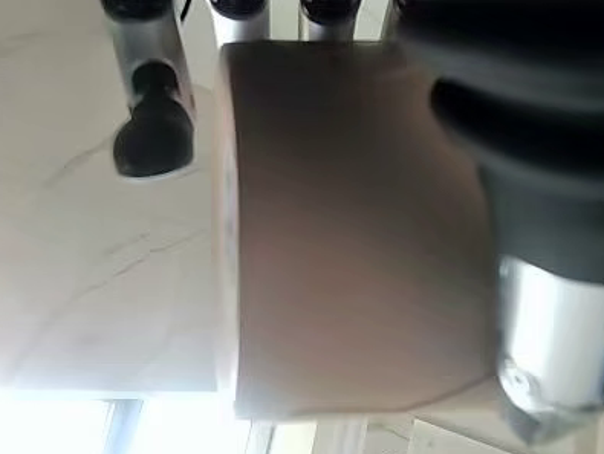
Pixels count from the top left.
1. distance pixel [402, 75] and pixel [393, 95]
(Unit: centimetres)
0.6cm
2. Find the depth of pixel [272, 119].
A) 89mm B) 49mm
A) 89mm
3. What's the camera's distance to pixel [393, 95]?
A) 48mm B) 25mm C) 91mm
C) 91mm
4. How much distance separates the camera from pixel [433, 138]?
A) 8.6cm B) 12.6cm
A) 8.6cm
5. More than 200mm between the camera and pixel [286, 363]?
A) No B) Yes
A) No
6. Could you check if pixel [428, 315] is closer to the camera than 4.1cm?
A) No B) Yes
A) No
